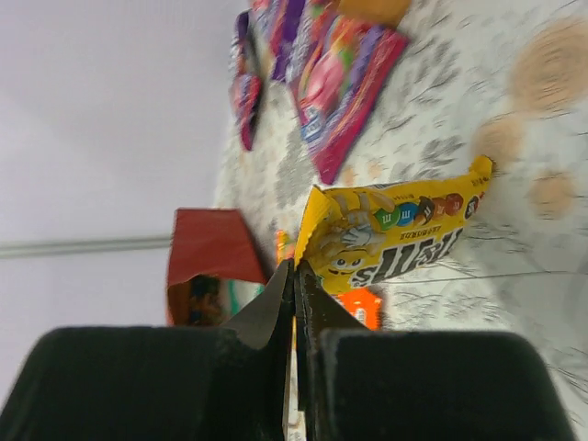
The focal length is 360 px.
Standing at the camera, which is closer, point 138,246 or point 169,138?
point 169,138

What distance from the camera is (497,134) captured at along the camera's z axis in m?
0.18

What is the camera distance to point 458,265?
20.2cm

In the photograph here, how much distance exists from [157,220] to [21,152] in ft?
1.14

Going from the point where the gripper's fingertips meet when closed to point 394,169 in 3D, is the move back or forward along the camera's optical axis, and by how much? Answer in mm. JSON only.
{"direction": "forward", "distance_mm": 99}

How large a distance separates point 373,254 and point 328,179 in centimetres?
17.9

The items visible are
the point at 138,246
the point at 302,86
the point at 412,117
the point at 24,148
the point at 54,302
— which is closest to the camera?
the point at 412,117

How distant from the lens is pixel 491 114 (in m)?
0.18

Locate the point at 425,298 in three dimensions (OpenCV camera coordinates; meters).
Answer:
(0.081, 0.046, 0.227)

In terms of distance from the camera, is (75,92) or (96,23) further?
(75,92)

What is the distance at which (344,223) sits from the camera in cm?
13.5

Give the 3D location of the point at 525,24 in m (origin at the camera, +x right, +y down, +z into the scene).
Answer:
(0.103, -0.091, 0.161)

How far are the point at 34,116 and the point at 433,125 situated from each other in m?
0.69

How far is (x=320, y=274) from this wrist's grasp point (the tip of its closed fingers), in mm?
10

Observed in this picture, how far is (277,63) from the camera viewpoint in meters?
0.41

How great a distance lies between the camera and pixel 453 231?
0.17 metres

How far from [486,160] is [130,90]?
2.098 feet

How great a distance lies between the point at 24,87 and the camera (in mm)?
579

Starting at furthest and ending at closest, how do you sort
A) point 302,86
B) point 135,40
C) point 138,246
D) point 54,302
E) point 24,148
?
point 138,246, point 54,302, point 24,148, point 135,40, point 302,86

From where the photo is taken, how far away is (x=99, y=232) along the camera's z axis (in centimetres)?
93.5

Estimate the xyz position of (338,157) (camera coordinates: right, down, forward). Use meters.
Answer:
(0.035, -0.057, 0.304)

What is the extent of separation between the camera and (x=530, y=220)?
164 millimetres

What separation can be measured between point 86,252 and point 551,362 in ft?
3.42

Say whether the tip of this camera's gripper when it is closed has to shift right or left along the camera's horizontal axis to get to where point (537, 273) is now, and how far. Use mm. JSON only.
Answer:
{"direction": "right", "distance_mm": 110}

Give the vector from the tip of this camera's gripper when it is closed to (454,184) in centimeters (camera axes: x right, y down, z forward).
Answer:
(7.3, -3.7, 1.6)

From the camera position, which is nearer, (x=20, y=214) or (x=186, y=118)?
(x=186, y=118)
